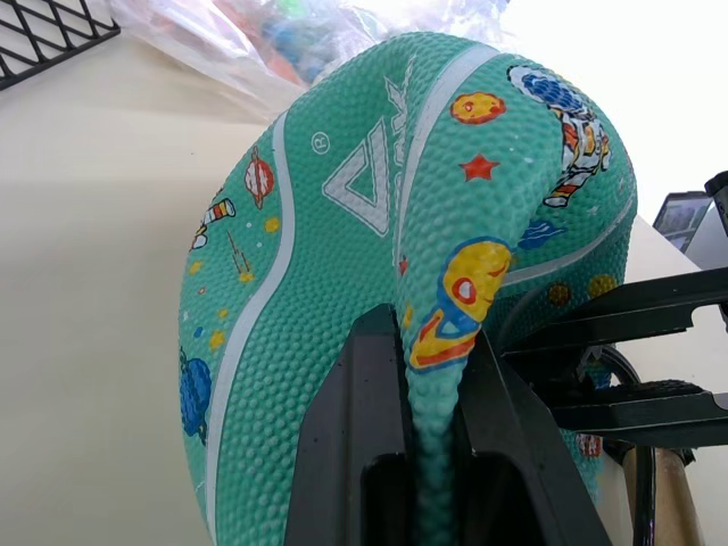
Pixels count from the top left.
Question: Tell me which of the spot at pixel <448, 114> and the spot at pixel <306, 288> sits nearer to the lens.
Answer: The spot at pixel <448, 114>.

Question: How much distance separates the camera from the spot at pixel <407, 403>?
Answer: 6.3 cm.

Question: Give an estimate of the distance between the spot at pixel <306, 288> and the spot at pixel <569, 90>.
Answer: 7.5 cm.

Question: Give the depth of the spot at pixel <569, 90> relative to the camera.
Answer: 8.8 cm.

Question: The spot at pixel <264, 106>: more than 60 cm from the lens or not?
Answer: No.

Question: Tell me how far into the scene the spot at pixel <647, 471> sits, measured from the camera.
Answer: 20.6 cm.

